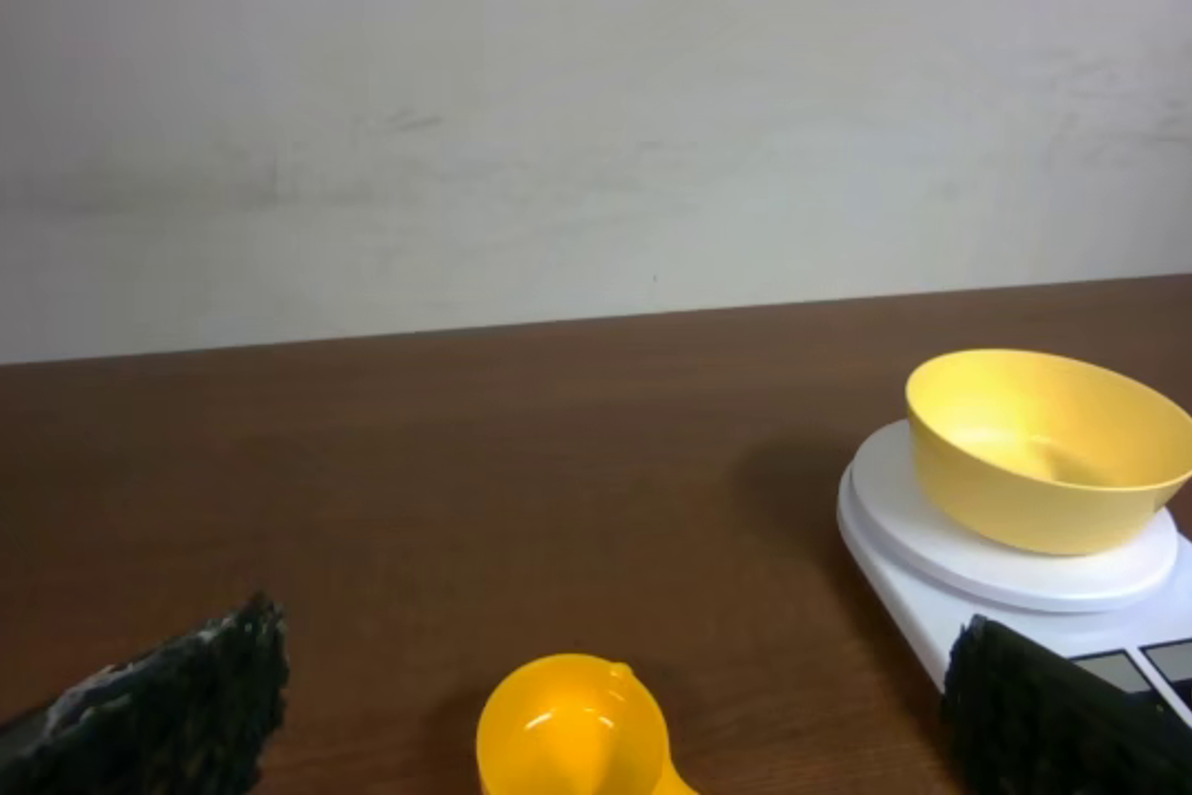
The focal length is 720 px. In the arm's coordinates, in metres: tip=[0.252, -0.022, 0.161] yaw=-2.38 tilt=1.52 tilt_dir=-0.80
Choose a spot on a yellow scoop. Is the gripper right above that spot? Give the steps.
Yellow scoop: at (570, 738)
Where the gripper would land: below the picture
Offset right in the picture ≈ -0.026 m
Offset up in the picture ≈ 0.099 m
Picture right, in the arm's axes = (cos(yaw), sin(yaw)) = (cos(-2.38), sin(-2.38)) = (-0.724, -0.690)
Picture up, in the arm's axes = (-sin(yaw), cos(yaw)) = (0.690, -0.724)
Move = offset right · picture right + offset up · picture up = -0.026 · (-0.724, -0.690) + 0.099 · (0.690, -0.724) = (0.087, -0.054) m
Target = tip + move = (0.252, -0.022) + (0.087, -0.054) = (0.339, -0.076) m
Length of the move = √(0.087² + (-0.054)²) = 0.102 m
Lined up (within 0.02 m)? 0.102 ≥ 0.02, so no
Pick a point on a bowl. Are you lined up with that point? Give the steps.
Bowl: at (1056, 449)
Where the gripper would land: below the picture
Offset right in the picture ≈ 0.214 m
Offset up in the picture ≈ 0.241 m
Picture right, in the arm's axes = (cos(yaw), sin(yaw)) = (cos(-2.38), sin(-2.38)) = (-0.724, -0.690)
Picture up, in the arm's axes = (-sin(yaw), cos(yaw)) = (0.690, -0.724)
Move = offset right · picture right + offset up · picture up = 0.214 · (-0.724, -0.690) + 0.241 · (0.690, -0.724) = (0.011, -0.322) m
Target = tip + move = (0.252, -0.022) + (0.011, -0.322) = (0.263, -0.344) m
Length of the move = √(0.011² + (-0.322)²) = 0.322 m
Lined up (within 0.02 m)? 0.322 ≥ 0.02, so no
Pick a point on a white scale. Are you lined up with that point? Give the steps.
White scale: at (1140, 608)
Where the gripper would land: below the picture
Offset right in the picture ≈ 0.211 m
Offset up in the picture ≈ 0.153 m
Picture right, in the arm's axes = (cos(yaw), sin(yaw)) = (cos(-2.38), sin(-2.38)) = (-0.724, -0.690)
Picture up, in the arm's axes = (-sin(yaw), cos(yaw)) = (0.690, -0.724)
Move = offset right · picture right + offset up · picture up = 0.211 · (-0.724, -0.690) + 0.153 · (0.690, -0.724) = (-0.047, -0.256) m
Target = tip + move = (0.252, -0.022) + (-0.047, -0.256) = (0.205, -0.278) m
Length of the move = √((-0.047)² + (-0.256)²) = 0.260 m
Lined up (within 0.02 m)? 0.260 ≥ 0.02, so no
